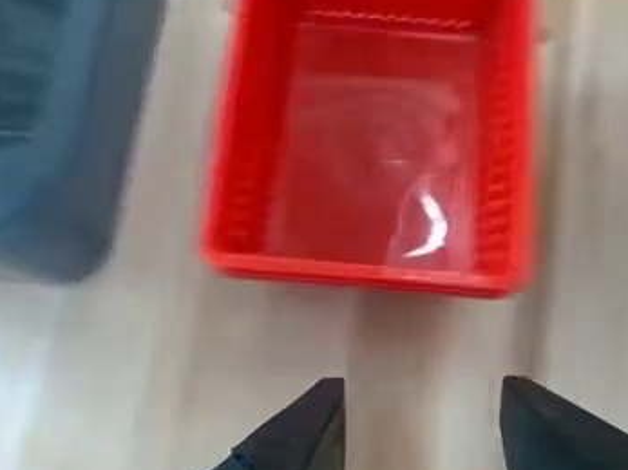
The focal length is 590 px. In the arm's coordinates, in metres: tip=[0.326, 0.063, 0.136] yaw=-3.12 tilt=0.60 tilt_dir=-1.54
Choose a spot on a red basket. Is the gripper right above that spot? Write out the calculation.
Red basket: pixel (375, 181)
Spot straight below the gripper: (404, 435)
Gap right in the image ≈ -0.012 m
Gap up in the image ≈ 0.116 m
Image right, in the arm's axes = (cos(yaw), sin(yaw)) = (cos(-3.12), sin(-3.12)) = (-1.000, -0.022)
Image up, in the arm's axes = (-sin(yaw), cos(yaw)) = (0.022, -1.000)
Move = gap right × image right + gap up × image up = -0.012 × (-1.000, -0.022) + 0.116 × (0.022, -1.000) = (0.015, -0.116) m
Target = tip + move = (0.326, 0.063) + (0.015, -0.116) = (0.341, -0.053) m
Distance to move = √(0.015² + (-0.116)²) = 0.117 m
Lined up (within 0.02 m)? 0.117 ≥ 0.02, so no
